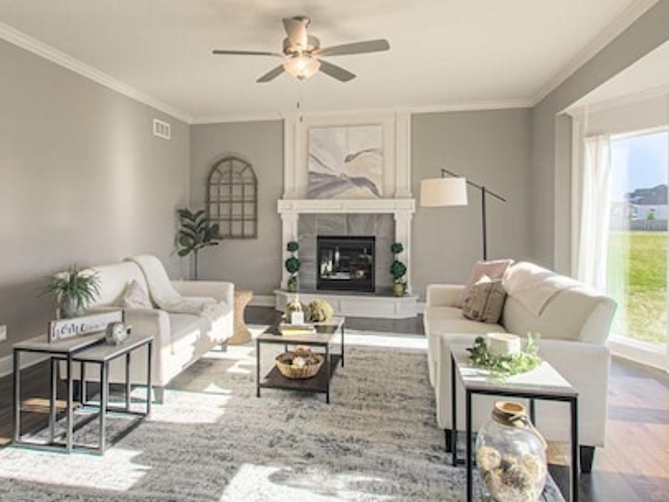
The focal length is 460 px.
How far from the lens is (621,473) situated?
8.17ft

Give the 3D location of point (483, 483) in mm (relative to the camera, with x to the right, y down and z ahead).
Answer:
(684, 1066, 2282)

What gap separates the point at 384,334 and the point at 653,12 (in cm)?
360

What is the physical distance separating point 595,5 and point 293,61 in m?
2.15

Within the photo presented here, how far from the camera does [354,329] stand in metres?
5.33

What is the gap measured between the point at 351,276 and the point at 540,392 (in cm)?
461

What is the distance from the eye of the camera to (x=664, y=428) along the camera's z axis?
9.87ft

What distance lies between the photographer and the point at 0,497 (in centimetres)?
210

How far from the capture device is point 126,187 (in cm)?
514

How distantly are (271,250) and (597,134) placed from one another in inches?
165

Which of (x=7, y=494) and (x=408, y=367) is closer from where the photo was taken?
(x=7, y=494)

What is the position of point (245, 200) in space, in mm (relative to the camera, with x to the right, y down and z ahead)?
(-1309, -749, 6641)

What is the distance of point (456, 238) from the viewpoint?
6214 millimetres

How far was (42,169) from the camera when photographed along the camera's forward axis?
3.87 metres

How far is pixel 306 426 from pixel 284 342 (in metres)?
0.63

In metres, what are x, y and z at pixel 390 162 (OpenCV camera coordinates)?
(0.76, -1.22, 6.26)

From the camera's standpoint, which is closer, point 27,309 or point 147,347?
point 147,347

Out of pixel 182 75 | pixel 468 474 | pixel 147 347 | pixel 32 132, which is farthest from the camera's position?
pixel 182 75

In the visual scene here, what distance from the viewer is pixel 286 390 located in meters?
3.40

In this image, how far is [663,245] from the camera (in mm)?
4226

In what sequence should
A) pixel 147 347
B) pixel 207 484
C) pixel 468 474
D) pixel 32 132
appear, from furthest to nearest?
pixel 32 132 → pixel 147 347 → pixel 207 484 → pixel 468 474

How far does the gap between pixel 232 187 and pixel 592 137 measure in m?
4.55

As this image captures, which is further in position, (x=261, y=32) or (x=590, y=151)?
(x=590, y=151)
